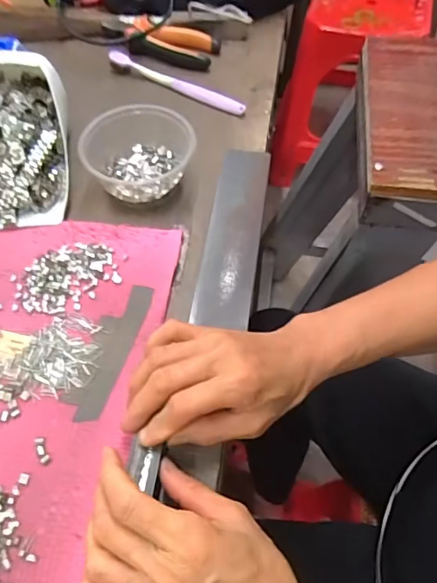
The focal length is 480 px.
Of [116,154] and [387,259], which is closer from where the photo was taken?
[116,154]

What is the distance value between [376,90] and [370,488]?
495 mm

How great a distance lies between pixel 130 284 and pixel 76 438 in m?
0.14

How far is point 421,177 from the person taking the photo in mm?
550

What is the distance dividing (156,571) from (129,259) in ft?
0.84

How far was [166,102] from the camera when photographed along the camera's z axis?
1.902 feet

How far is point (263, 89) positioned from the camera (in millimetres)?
574

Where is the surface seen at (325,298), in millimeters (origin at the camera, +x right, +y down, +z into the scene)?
(150, 12, 689)

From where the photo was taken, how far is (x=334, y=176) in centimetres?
86.8

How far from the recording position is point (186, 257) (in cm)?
44.5

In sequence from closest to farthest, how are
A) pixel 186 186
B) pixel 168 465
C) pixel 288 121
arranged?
pixel 168 465 < pixel 186 186 < pixel 288 121

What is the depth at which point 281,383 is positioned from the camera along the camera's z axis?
0.32 metres

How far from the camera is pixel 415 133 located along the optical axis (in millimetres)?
587

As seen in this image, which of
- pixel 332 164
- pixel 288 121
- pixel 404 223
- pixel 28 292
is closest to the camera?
pixel 28 292

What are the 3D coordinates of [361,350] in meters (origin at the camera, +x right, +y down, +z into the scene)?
(0.104, 0.044, 0.356)

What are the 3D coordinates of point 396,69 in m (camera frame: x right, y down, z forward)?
(0.234, -0.293, 0.662)

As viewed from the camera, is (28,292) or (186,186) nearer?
(28,292)

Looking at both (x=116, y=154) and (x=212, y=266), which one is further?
(x=116, y=154)

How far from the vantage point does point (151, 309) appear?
403mm

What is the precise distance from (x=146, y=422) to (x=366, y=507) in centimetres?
36.8

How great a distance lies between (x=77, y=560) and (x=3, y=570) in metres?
0.05

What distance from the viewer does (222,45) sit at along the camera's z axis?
0.62m

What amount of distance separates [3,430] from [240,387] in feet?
0.59
